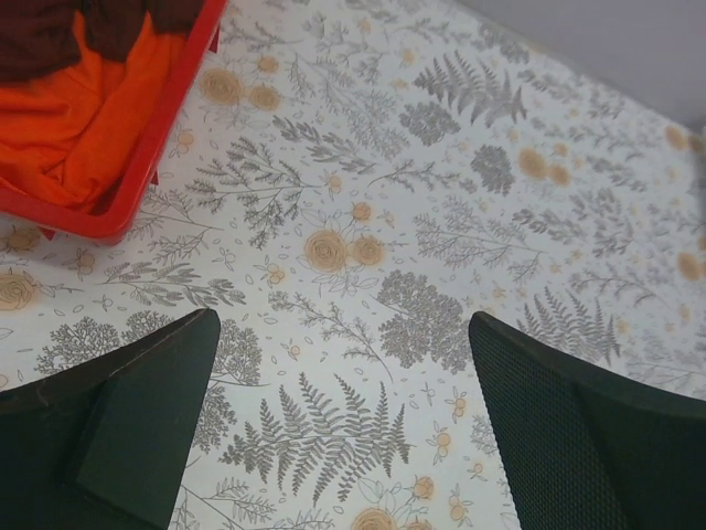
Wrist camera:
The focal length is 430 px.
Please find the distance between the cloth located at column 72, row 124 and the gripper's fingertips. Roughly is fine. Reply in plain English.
About 27 cm straight-line.
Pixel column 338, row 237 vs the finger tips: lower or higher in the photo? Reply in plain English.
In the photo, pixel column 338, row 237 appears higher than the finger tips.
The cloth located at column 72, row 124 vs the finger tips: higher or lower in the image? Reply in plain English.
The cloth located at column 72, row 124 is higher in the image.
